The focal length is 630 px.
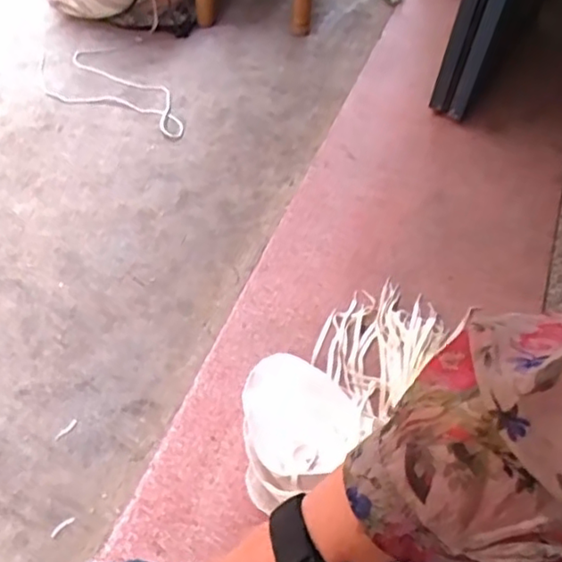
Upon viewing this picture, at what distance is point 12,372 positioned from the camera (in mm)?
1024

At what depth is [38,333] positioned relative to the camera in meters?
1.08

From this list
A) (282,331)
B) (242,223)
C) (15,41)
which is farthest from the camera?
(15,41)

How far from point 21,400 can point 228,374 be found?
32.6 centimetres

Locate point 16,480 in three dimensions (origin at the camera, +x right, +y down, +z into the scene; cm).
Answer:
(-38.3, 28.9, 91.1)

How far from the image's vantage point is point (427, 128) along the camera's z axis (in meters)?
1.45

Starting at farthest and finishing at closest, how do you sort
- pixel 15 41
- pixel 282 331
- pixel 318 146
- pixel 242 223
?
pixel 15 41
pixel 318 146
pixel 242 223
pixel 282 331

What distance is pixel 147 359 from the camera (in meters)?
1.05

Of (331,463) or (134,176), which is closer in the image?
(331,463)

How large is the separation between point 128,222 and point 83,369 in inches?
13.21

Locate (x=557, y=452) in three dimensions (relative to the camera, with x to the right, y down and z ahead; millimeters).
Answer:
(122, 76, 278)

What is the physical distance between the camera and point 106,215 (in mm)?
1252

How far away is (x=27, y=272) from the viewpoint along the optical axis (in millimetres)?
1159

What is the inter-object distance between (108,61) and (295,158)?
582 millimetres

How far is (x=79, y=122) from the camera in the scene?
4.736 ft

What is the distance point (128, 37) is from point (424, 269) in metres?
1.03

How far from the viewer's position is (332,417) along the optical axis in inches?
34.48

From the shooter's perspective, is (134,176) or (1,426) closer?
(1,426)

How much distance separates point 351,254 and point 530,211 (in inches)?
16.55

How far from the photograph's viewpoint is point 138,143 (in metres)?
1.40

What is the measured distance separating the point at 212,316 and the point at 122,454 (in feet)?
0.95

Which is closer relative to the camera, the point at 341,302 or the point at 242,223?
the point at 341,302

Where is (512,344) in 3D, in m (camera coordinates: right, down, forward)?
(0.115, 0.032, 0.316)
